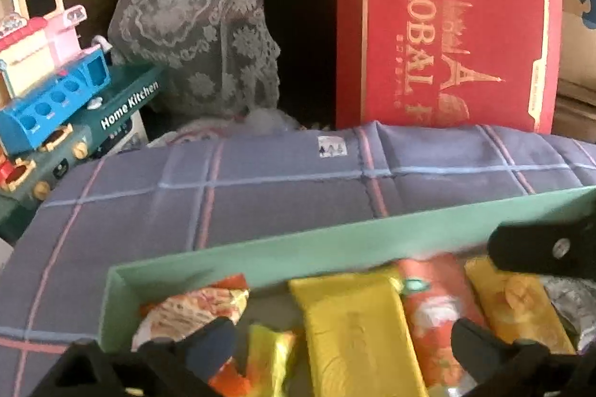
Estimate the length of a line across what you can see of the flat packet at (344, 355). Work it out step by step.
Actual span ≈ 6.0 cm
Opposite edges: (308, 363), (412, 342)
Span in the image = √((412 − 308)² + (363 − 342)²) = 106 px
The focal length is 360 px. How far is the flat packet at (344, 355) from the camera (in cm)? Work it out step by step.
Depth = focal length × actual span / span in the image = 360 × 6.0 / 106 = 20.4 cm
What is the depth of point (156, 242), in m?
0.271
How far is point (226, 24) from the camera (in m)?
0.646
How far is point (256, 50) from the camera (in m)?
0.680
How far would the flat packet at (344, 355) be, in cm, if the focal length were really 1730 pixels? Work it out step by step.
Depth = focal length × actual span / span in the image = 1730 × 6.0 / 106 = 97.9 cm
